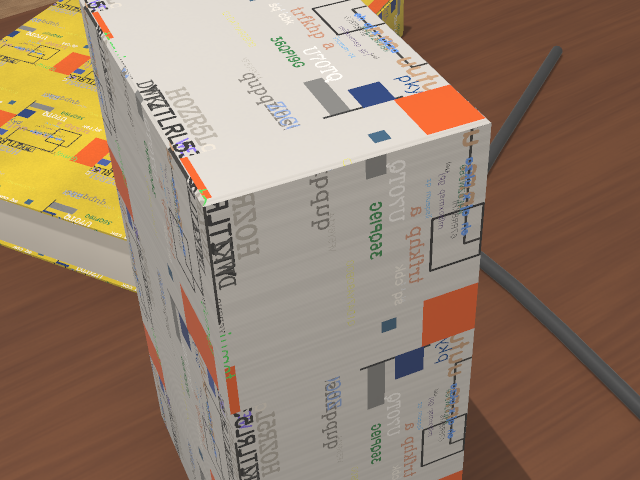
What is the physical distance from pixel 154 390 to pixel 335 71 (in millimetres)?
188

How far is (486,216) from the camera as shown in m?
0.459

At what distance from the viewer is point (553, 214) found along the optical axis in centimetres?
45.9

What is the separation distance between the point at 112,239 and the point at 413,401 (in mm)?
190

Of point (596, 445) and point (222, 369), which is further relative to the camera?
point (596, 445)

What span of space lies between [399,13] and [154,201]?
35.1 cm

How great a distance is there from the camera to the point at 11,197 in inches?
17.08

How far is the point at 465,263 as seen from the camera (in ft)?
0.800

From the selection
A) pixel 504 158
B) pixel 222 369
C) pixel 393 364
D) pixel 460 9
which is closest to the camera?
pixel 222 369

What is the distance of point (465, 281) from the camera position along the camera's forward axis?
0.248 meters

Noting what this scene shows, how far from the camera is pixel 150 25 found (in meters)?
0.258

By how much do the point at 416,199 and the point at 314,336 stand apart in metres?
0.040

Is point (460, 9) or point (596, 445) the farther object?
point (460, 9)

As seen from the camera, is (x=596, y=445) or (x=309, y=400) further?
(x=596, y=445)

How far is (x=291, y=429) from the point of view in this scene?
0.830 ft

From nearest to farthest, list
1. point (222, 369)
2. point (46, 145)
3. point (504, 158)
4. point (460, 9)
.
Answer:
point (222, 369)
point (46, 145)
point (504, 158)
point (460, 9)

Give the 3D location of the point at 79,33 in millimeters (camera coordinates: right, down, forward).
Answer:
(-125, -107, 541)

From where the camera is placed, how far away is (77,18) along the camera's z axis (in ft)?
1.818

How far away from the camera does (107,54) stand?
0.836 feet

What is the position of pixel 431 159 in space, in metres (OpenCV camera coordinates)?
(0.023, -0.017, 0.220)

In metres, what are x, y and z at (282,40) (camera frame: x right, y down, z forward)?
(-0.009, -0.048, 0.250)

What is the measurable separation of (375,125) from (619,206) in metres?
0.270
